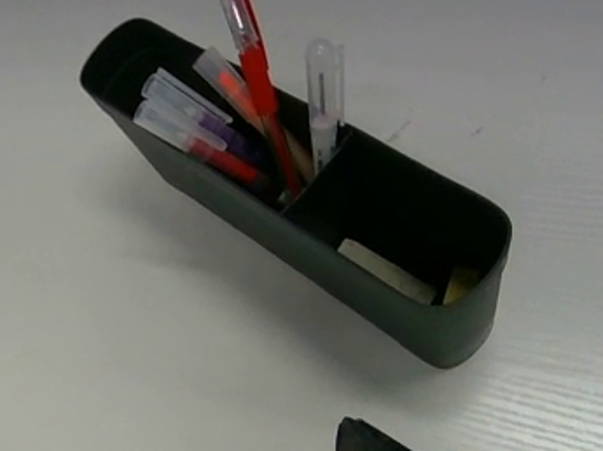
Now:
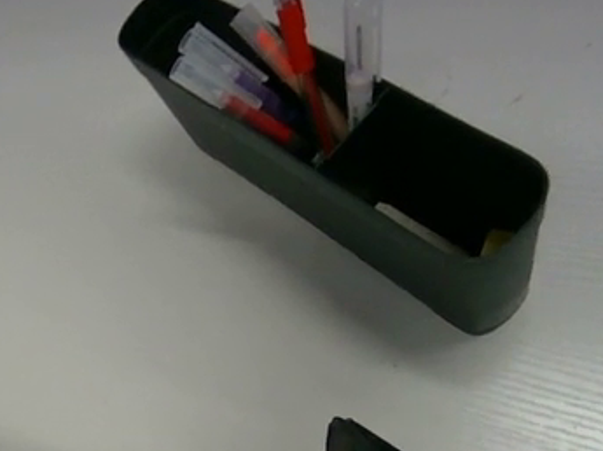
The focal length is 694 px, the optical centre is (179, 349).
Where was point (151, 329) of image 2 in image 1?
[121, 365]
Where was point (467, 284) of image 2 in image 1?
[434, 326]
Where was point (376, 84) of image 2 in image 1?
[340, 128]
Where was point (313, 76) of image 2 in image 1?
[278, 117]
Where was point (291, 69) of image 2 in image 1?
[254, 110]
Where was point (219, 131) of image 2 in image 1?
[185, 171]
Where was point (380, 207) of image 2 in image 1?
[345, 248]
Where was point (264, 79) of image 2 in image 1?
[229, 120]
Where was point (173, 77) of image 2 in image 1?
[137, 121]
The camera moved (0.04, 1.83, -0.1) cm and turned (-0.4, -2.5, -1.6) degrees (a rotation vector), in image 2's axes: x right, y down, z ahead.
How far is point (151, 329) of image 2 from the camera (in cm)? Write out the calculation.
Same point in image 1: (121, 365)
Lens distortion: small
With the camera's turn undone = (121, 365) rotated by (0.4, 2.5, 1.6) degrees = (151, 359)
Parallax in y = 359 − 329 = 30 px
Pixels from centre = 359 − 349 = 10 px
Depth = (focal length × move down − pixels from centre × move ahead) ÷ parallax = (694 × 1.83 − 10 × (-0.1)) ÷ 30 = (1270.02 − (-1)) ÷ 30 = 1271.02 ÷ 30 = 42.4 cm
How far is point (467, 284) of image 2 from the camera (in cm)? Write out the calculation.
Same point in image 1: (434, 326)
Lens distortion: small
With the camera's turn undone = (434, 326) rotated by (0.4, 2.5, 1.6) degrees = (470, 328)
Parallax in y = 328 − 284 = 44 px
Pixels from centre = 328 − 349 = -21 px
Depth = (focal length × move down − pixels from centre × move ahead) ÷ parallax = (694 × 1.83 − (-21) × (-0.1)) ÷ 44 = (1270.02 − 2.1) ÷ 44 = 1267.92 ÷ 44 = 28.8 cm
